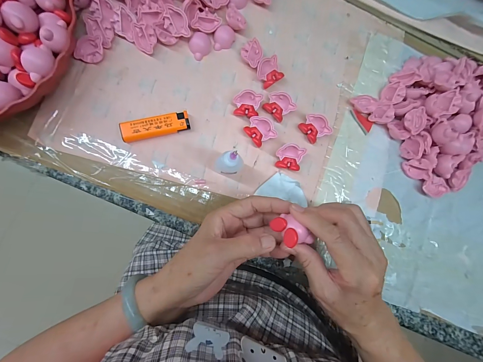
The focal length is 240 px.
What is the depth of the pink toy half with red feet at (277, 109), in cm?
31.3
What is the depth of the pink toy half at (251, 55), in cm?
31.5
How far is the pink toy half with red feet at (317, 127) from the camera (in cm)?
31.5
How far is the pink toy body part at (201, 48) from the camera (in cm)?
31.0
